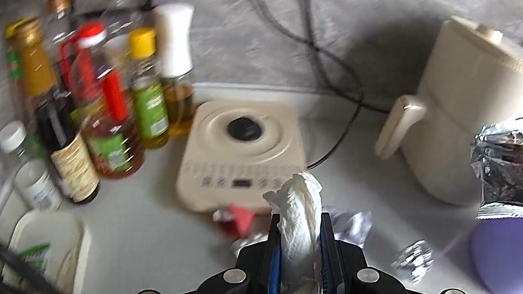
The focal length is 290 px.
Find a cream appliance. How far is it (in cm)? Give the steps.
Location: (245, 147)
Opposite edges: (183, 155), (305, 156)
Span in pixels = √((305 - 183)² + (156 - 155)²) = 122 px
True span ≈ 17.3 cm
Distance = focal length × true span / span in pixels = 290 × 17.3 / 122 = 41.1 cm
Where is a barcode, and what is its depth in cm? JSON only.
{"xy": [158, 127], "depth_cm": 39.3}
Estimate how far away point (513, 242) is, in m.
0.254
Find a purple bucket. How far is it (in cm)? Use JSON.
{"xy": [518, 256], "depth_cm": 24.6}
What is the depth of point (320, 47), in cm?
45.7
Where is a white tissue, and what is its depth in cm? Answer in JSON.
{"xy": [297, 202], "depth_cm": 10.8}
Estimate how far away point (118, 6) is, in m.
0.300
